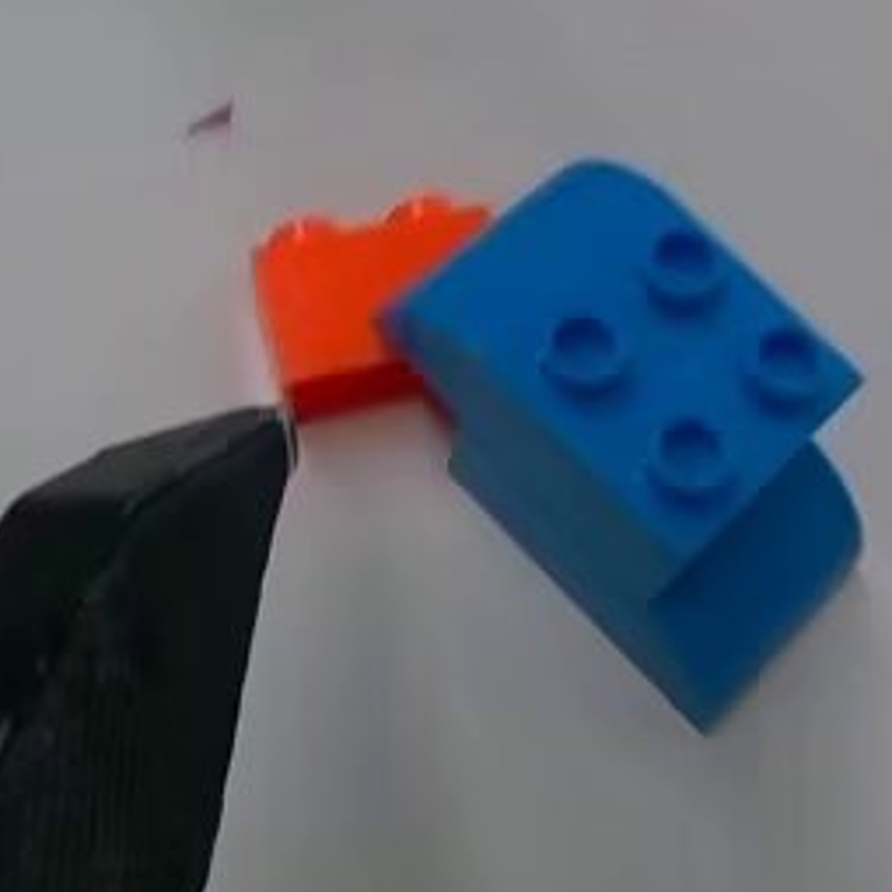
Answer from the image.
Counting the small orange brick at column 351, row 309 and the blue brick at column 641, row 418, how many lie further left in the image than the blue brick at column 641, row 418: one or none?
one
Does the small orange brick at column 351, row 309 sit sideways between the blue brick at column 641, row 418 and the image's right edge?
no
